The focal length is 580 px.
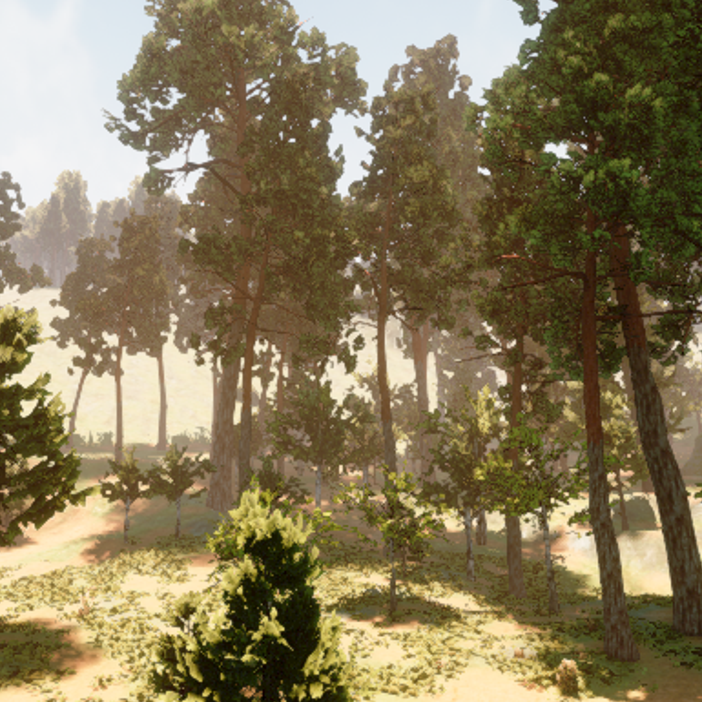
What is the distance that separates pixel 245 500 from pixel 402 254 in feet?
96.8

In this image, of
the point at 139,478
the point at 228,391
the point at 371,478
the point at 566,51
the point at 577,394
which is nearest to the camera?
the point at 566,51

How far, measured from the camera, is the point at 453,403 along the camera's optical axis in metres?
65.0

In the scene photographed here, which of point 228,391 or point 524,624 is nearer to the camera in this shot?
point 524,624

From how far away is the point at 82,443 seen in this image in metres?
66.7

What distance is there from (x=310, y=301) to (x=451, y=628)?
19.0 m

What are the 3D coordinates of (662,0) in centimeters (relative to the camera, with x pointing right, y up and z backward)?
(1035, 1182, -1938)

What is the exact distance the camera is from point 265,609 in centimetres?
904

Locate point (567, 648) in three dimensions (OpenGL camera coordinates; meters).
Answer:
(6.57, -9.04, -20.36)

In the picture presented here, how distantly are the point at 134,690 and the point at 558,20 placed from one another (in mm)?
26079

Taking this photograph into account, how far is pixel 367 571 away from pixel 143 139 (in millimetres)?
32367

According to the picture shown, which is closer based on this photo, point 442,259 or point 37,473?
point 37,473

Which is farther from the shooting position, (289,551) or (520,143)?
(520,143)

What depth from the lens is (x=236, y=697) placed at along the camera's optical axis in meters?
8.48

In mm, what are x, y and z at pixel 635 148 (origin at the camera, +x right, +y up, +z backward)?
(8919, 6553, -18879)

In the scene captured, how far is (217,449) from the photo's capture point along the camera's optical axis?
141ft

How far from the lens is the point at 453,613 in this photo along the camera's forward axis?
25.3 metres

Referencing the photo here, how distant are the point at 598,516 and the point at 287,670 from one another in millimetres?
13453

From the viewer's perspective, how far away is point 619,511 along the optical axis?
44063mm

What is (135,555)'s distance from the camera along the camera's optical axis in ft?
103

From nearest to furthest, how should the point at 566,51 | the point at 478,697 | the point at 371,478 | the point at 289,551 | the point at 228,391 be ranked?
the point at 289,551 < the point at 478,697 < the point at 566,51 < the point at 228,391 < the point at 371,478

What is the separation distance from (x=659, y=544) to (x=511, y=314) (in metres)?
17.1

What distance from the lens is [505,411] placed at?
34022 millimetres
